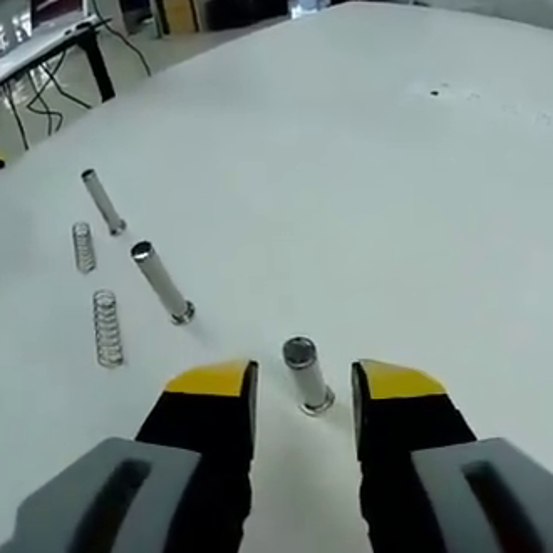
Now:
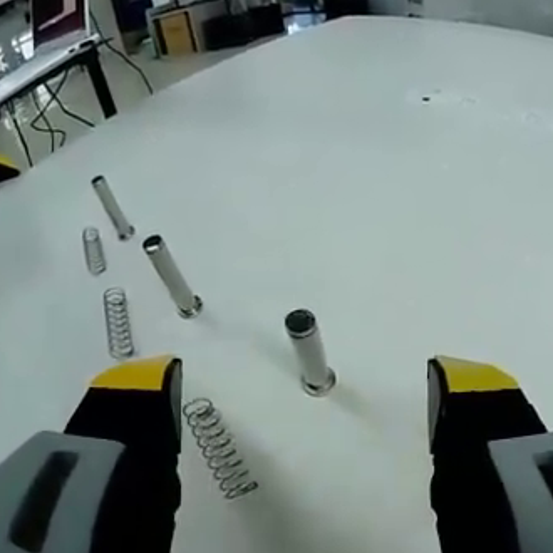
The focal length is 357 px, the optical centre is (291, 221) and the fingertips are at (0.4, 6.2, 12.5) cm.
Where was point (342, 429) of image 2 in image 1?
[337, 447]
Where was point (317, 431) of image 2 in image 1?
[313, 448]
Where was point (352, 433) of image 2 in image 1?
[347, 450]
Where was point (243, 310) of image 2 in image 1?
[236, 319]
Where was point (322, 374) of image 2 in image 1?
[320, 395]
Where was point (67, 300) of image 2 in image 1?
[56, 299]
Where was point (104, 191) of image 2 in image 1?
[95, 186]
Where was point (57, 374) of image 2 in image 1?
[46, 378]
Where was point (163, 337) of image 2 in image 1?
[154, 344]
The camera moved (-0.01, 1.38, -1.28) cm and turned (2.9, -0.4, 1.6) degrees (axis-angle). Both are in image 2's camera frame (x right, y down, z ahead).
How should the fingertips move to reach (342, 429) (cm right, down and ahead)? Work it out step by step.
In image 1: (337, 447)
Lens distortion: too large to triangulate
Depth ~ 14.5 cm
Right of the camera ~ 2.4 cm
Down from the camera ~ 9.8 cm
Offset = (right, down, depth) - fingertips = (2.4, 9.8, 14.5) - (0.4, 6.2, 12.5) = (2.0, 3.6, 2.0) cm
Between the fingers? no
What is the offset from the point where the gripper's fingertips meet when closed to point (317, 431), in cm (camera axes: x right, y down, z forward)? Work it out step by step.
In image 1: (313, 448)
Lens distortion: too large to triangulate
Depth ~ 14.6 cm
Right of the camera ~ 1.2 cm
Down from the camera ~ 9.9 cm
Offset = (right, down, depth) - fingertips = (1.2, 9.9, 14.6) - (0.4, 6.2, 12.5) = (0.8, 3.7, 2.1) cm
Between the fingers? no
